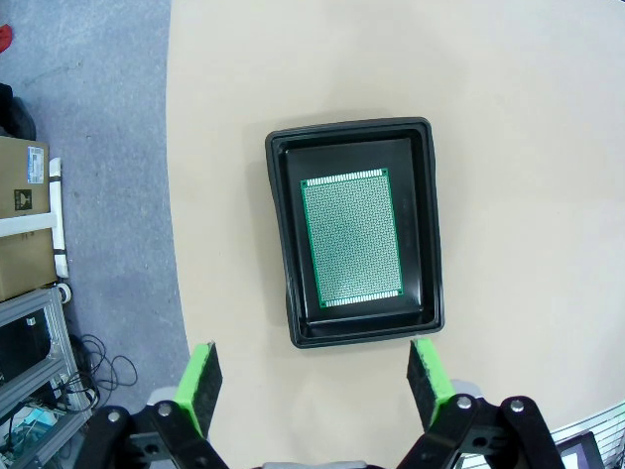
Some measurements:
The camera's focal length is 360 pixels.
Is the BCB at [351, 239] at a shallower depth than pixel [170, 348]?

yes

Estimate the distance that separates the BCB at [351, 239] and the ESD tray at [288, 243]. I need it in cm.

6.2 centimetres

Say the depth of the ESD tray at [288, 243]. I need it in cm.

29.7 centimetres

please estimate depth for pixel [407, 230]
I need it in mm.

319 millimetres

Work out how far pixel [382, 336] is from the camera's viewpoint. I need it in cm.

31.1 centimetres

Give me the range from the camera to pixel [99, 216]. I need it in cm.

119.5 centimetres

